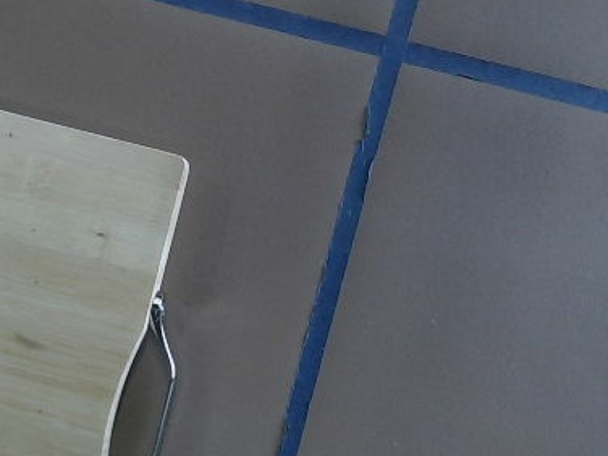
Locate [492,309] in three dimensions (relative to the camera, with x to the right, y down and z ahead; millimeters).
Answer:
(88, 39, 359)

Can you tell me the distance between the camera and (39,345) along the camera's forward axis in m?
0.336

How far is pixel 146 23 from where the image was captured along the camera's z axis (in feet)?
1.165

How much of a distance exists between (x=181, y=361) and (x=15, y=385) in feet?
0.254

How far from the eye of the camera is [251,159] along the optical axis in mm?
355

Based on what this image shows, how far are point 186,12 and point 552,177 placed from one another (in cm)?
19.0

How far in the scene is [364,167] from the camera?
1.175 feet

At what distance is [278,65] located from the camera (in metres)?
0.357

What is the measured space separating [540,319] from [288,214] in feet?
0.421

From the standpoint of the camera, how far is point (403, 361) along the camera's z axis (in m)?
0.357

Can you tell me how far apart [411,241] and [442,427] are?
0.089 meters

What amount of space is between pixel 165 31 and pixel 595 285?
0.775ft

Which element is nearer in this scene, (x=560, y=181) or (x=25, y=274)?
(x=25, y=274)

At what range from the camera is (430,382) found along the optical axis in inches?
14.05

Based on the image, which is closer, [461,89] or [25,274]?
[25,274]

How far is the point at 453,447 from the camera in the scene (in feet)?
1.170

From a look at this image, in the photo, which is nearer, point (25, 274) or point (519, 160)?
point (25, 274)

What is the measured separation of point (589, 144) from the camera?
1.192ft

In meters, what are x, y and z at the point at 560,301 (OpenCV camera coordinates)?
(0.120, 0.035, 0.361)

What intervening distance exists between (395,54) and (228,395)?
0.180 m

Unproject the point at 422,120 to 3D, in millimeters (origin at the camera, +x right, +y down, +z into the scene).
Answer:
(56, -51, 360)
